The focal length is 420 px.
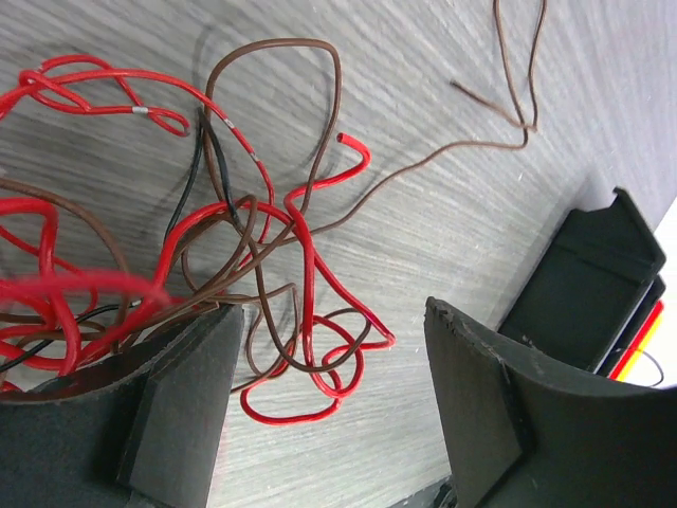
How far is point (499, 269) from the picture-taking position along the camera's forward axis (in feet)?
1.01

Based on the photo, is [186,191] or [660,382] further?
[660,382]

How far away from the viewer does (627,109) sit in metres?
0.34

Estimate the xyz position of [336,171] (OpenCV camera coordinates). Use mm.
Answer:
(-1, -32, 157)

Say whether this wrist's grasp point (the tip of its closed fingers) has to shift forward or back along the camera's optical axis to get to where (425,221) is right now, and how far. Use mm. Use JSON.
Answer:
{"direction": "forward", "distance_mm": 63}

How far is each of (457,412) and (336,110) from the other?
4.03 inches

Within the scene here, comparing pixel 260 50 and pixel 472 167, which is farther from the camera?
pixel 472 167

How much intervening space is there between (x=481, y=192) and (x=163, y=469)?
0.21 metres

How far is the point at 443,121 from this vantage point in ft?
0.61

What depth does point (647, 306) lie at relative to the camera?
0.39m

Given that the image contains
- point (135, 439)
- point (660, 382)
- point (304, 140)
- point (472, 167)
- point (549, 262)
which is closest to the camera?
point (135, 439)

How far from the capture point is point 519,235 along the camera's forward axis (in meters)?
0.30

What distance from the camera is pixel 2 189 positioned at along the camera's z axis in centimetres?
9.3

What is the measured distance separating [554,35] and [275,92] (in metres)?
0.17

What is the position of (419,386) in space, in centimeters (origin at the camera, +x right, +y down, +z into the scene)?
(5.9, 9.6, 30.4)

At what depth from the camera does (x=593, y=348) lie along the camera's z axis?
312 millimetres

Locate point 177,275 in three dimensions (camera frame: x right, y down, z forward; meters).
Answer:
(-0.052, 0.006, 0.132)

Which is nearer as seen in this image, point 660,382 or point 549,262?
point 549,262

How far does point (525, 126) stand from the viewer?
238 millimetres

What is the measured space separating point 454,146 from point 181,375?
161mm

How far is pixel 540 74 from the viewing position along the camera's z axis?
0.734 feet

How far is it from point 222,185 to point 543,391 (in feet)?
0.32

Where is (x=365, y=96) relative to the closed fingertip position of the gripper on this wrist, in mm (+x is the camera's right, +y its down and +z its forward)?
(13, -76, 1)

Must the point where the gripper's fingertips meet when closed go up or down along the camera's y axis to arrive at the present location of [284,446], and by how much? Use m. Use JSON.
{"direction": "down", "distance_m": 0.082}

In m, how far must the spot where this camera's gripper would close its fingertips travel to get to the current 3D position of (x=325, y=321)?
0.03

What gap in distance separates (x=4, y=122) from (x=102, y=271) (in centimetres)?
4.3

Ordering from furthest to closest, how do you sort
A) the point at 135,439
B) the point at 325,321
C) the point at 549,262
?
the point at 549,262 → the point at 325,321 → the point at 135,439
